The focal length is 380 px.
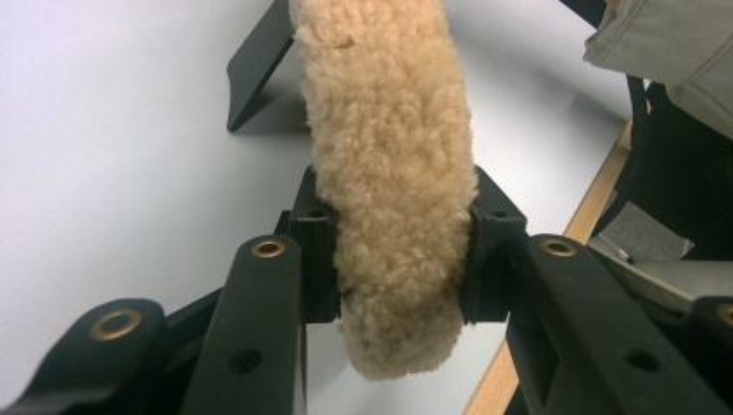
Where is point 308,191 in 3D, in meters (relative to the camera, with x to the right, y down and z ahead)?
(-0.016, -0.004, 0.101)

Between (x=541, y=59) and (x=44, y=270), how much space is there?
409 millimetres

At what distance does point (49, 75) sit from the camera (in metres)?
0.17

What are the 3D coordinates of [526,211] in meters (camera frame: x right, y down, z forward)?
(0.102, 0.003, 0.240)

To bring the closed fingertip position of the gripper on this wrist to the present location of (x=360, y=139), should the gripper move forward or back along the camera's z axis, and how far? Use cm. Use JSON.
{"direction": "back", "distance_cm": 2.0}

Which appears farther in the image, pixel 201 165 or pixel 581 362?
pixel 201 165

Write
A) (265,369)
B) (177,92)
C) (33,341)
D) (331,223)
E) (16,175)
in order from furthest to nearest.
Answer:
(177,92)
(16,175)
(33,341)
(331,223)
(265,369)

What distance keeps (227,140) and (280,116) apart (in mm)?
35

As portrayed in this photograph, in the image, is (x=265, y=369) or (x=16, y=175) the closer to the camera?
(x=265, y=369)

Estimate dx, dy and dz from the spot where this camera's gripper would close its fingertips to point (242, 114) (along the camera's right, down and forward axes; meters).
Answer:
(-0.069, -0.043, 0.086)

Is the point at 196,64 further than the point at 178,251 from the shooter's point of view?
Yes

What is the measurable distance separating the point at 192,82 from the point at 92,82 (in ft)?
0.15

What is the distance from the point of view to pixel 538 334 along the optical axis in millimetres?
72

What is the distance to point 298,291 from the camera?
0.07 m

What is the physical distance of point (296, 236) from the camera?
0.283ft

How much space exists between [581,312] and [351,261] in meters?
0.05

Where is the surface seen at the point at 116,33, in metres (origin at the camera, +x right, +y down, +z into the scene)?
(-0.135, -0.094, 0.201)

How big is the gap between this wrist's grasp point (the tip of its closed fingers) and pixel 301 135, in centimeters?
11.5

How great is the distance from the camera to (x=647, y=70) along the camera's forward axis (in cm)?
27.4

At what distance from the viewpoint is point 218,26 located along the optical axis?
0.23m

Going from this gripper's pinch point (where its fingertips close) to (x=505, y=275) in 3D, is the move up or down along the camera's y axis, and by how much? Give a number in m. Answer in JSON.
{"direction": "down", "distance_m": 0.020}

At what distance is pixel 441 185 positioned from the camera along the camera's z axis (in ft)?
0.29

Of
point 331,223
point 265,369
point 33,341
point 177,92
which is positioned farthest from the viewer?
point 177,92

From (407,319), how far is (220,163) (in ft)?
0.43

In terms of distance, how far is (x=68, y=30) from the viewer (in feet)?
0.63

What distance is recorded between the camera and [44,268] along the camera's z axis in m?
0.13

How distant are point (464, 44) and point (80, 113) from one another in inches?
11.41
